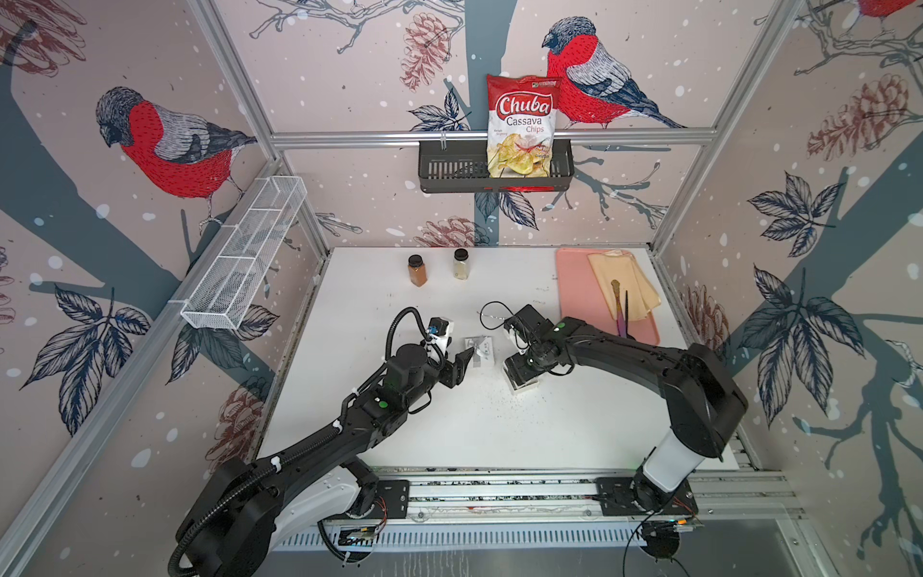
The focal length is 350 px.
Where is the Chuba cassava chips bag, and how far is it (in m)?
(522, 111), 0.843 m
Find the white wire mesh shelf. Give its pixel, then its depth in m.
(225, 293), 0.716 m
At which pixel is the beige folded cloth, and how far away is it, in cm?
(612, 265), 116.3 cm
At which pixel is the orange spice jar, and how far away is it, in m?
(417, 270), 1.072 m
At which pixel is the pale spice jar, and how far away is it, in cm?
(461, 263), 108.3 cm
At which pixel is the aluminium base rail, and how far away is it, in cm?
(772, 496), 75.9 cm
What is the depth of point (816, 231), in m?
0.67
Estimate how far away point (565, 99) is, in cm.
90.1
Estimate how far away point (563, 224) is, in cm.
121.5
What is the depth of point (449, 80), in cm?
86.6
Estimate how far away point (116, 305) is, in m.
0.56
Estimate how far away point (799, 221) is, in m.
0.71
